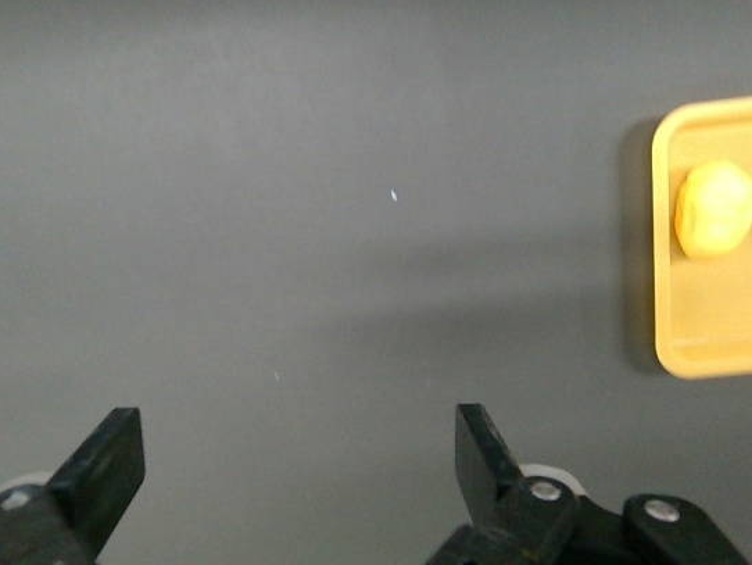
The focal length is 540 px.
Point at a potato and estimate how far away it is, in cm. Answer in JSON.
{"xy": [715, 208], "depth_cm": 47.7}
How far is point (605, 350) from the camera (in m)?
0.56
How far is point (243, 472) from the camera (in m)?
0.59
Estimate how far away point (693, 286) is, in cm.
53.6
